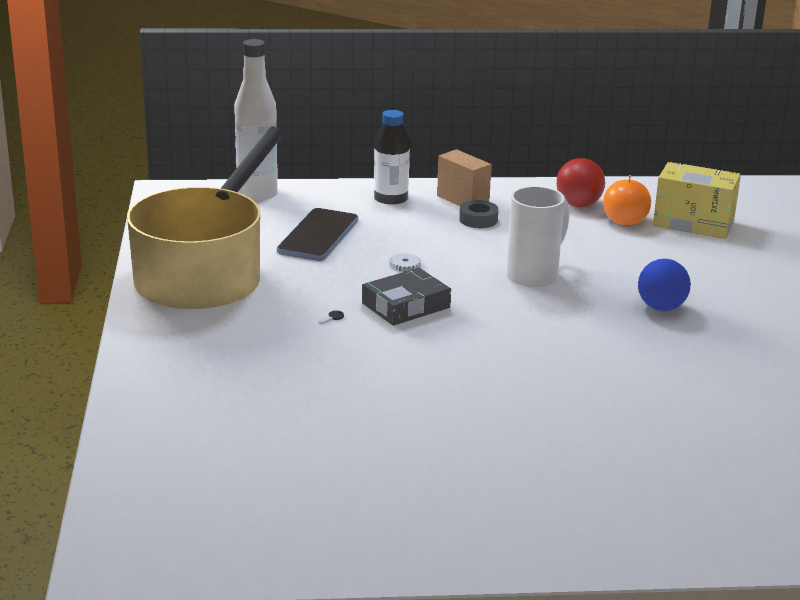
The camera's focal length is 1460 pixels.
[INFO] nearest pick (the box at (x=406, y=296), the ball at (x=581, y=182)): the box
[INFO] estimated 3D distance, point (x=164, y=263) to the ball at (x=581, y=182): 2.1 feet
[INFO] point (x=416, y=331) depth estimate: 6.0 feet
